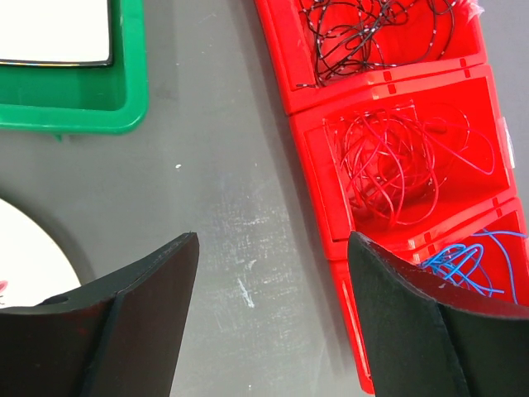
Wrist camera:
**Tell me how wide the red compartment tray at pixel 469,193 is. Measure in centimeters.**
Roughly 12.7 cm.

**The red divided bin at pixel 402,43 is how far from the camera (centimeters)?**
Roughly 31.1 cm.

**What is the depth value of the red compartment tray at pixel 469,193 (centimeters)?**
Roughly 29.7 cm.

